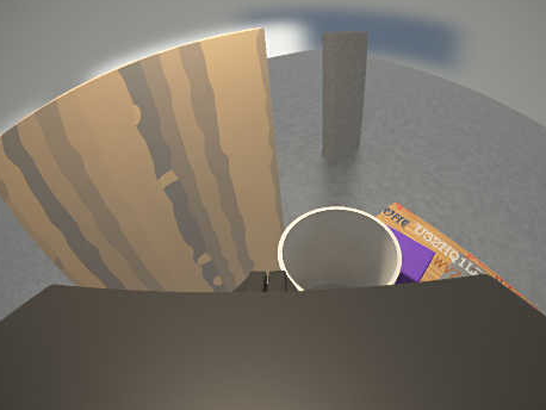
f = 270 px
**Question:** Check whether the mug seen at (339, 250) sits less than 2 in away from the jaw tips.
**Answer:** no

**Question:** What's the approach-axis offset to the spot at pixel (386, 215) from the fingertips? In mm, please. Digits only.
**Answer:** 234

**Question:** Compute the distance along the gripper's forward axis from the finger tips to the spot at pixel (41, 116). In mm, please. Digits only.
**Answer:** 177

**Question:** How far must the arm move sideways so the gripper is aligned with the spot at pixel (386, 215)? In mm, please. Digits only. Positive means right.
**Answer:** +148

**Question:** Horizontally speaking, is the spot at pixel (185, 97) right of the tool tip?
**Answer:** no

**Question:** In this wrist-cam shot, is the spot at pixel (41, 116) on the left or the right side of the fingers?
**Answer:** left

